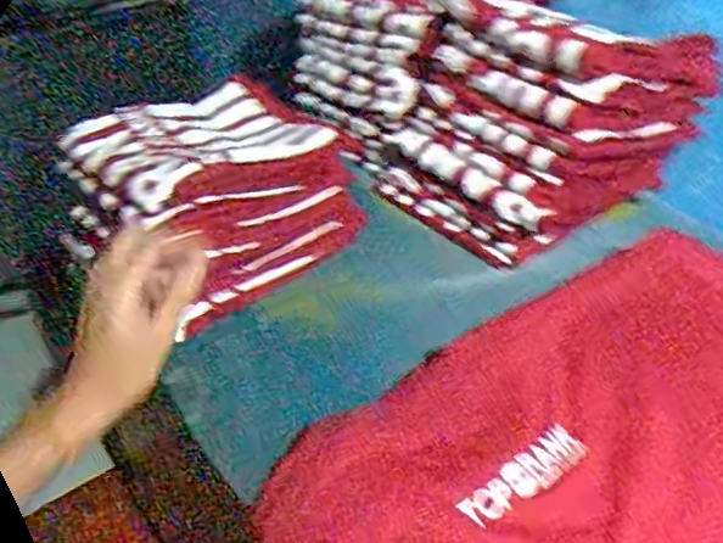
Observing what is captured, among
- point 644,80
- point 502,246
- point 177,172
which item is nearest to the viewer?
point 177,172

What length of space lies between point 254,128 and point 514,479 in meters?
0.461

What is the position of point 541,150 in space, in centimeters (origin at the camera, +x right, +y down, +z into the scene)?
(18.1, -12.2, 72.0)

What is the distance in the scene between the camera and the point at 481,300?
86.1 centimetres

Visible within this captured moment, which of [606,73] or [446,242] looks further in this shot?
[446,242]

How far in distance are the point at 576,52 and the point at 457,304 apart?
0.325m

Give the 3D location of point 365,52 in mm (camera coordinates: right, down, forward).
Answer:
(5, -259, 845)

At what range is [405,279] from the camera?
0.846 metres

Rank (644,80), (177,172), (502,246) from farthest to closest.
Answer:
(502,246) → (644,80) → (177,172)

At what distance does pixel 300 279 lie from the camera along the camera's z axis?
2.628 ft

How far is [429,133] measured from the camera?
2.746 feet

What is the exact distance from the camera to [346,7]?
2.888ft

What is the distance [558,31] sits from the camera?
2.235 ft

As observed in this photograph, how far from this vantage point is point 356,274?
82.6cm

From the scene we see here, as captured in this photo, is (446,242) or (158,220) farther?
(446,242)

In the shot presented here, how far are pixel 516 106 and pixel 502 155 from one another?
2.20 inches

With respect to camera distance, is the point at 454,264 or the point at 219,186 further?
the point at 454,264

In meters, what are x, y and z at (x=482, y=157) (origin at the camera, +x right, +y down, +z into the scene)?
(0.134, -0.125, 0.787)

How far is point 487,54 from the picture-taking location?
29.38 inches

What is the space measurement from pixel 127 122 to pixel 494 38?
395 mm

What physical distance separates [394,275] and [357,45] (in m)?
0.274

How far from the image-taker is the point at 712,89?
774 mm

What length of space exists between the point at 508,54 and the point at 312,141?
220 mm
